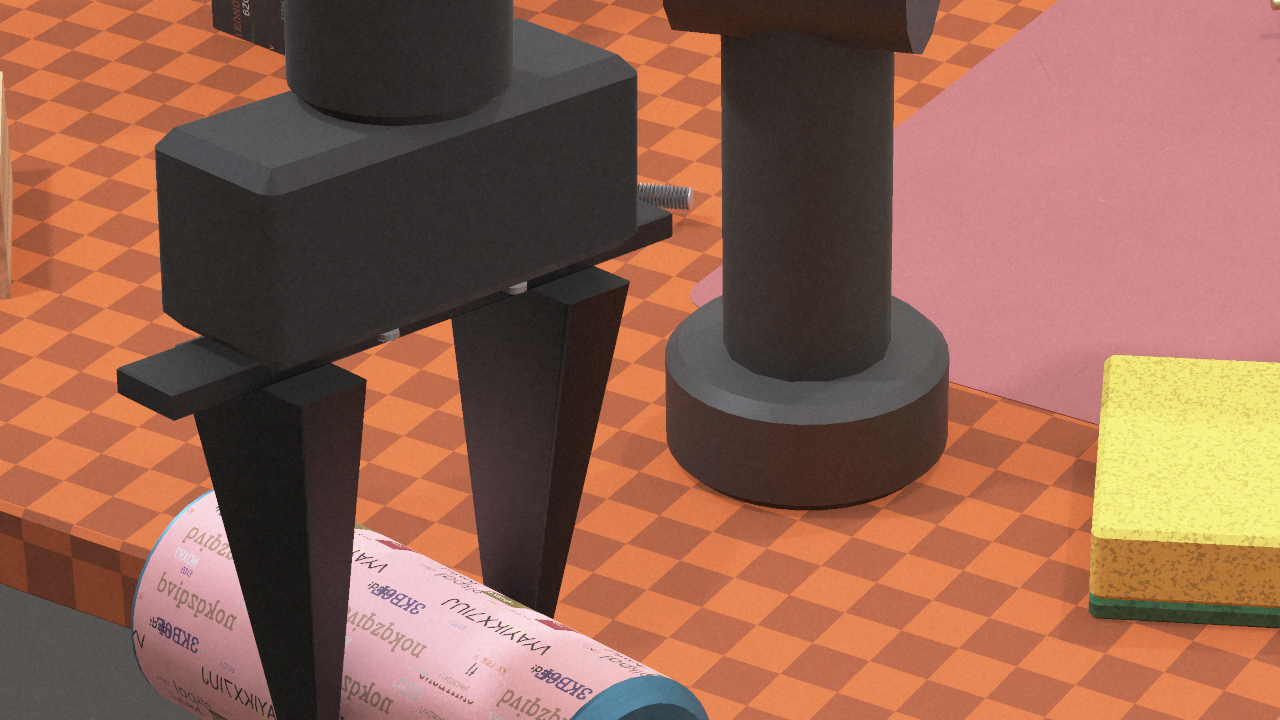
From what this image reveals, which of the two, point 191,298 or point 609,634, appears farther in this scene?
point 609,634

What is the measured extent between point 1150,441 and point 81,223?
0.381m

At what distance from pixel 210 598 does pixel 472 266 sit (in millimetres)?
108

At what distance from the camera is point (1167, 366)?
131.3 cm

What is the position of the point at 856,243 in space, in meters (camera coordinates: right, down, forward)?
(0.061, -0.033, 1.278)

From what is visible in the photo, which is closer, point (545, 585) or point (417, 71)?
point (417, 71)

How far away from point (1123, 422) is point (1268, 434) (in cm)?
4.1

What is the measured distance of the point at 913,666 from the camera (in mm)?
1230

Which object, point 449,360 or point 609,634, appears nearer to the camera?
point 609,634

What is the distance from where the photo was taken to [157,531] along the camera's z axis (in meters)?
1.297

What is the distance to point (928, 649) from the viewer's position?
123.8 centimetres

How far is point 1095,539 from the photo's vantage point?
123.6cm

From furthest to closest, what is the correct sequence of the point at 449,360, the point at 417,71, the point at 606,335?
the point at 449,360
the point at 606,335
the point at 417,71

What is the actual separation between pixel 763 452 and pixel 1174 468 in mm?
117

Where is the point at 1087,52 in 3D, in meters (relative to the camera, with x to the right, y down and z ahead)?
(0.155, -0.106, 1.561)

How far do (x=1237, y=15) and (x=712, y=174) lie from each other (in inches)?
8.61

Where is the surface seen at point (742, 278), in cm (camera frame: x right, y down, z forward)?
(2.9, -2.3, 129.0)

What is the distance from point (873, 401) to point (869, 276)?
36 mm

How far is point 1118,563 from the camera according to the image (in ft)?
4.063

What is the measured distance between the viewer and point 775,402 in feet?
4.220

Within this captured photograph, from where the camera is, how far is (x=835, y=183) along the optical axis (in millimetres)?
1266

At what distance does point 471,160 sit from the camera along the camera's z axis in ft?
2.910

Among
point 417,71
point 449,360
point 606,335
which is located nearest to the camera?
point 417,71
